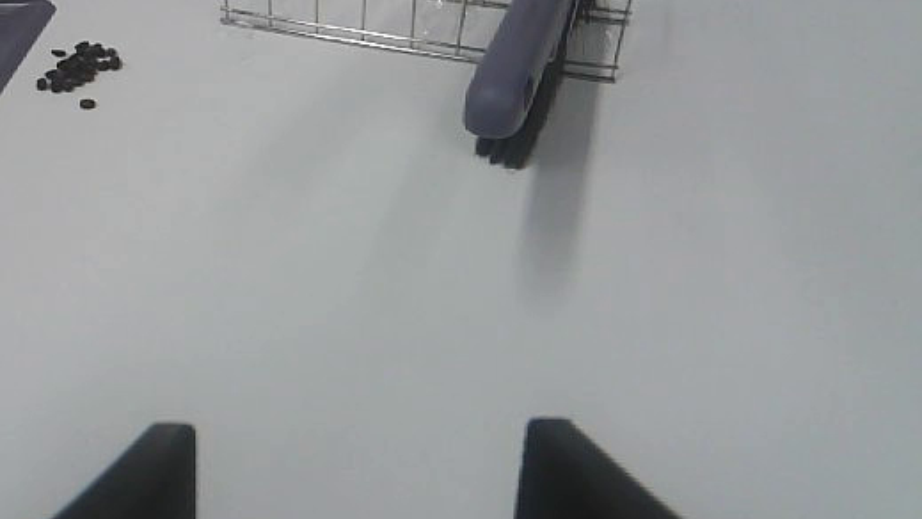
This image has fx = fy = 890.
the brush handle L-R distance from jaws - Right 77mm
